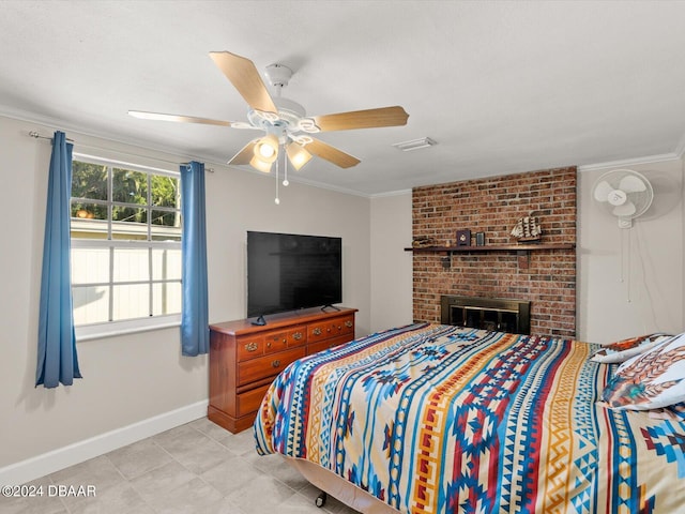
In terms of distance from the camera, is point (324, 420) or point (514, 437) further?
point (324, 420)

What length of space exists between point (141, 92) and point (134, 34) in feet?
1.87

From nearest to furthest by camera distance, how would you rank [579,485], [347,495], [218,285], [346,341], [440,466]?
[579,485] < [440,466] < [347,495] < [218,285] < [346,341]

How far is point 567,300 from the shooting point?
3768 millimetres

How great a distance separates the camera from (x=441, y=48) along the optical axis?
1.61 m

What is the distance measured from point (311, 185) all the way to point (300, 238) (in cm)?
86

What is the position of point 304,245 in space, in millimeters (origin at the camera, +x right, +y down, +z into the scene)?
(-421, -125, 3982)

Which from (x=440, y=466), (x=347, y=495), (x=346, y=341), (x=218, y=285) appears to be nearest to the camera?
(x=440, y=466)

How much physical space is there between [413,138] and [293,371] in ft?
6.37

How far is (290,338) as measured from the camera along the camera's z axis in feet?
11.4

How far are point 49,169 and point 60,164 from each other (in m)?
0.09

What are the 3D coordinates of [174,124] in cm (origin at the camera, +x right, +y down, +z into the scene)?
(-117, -93, 252)

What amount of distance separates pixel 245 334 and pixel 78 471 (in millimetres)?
1400

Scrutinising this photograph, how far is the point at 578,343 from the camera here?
9.43ft

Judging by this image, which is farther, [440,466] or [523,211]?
[523,211]

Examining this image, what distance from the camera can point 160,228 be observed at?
3.17m

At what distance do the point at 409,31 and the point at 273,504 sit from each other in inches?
101

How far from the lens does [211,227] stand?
3.37 meters

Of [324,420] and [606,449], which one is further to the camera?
[324,420]

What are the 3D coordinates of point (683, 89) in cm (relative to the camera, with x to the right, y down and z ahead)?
(189, -93, 199)

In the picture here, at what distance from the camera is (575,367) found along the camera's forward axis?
2211 mm

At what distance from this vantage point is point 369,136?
2.79 m

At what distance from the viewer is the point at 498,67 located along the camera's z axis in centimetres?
177
